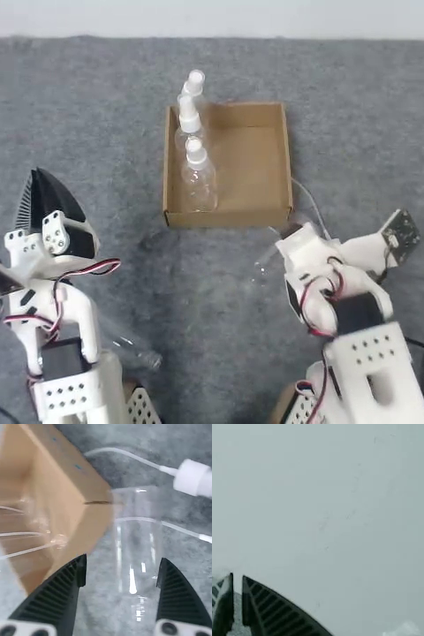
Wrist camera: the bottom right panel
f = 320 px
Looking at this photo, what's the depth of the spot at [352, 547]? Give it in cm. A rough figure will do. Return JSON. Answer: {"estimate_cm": 44}
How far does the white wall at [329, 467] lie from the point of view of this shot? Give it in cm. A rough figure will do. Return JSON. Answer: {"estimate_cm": 40}
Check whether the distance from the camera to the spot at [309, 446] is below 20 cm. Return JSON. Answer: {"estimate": false}
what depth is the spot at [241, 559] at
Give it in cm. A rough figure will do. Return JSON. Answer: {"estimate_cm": 44}
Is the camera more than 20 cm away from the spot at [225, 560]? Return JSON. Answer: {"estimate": true}
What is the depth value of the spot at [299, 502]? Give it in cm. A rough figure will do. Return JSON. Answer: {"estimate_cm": 41}
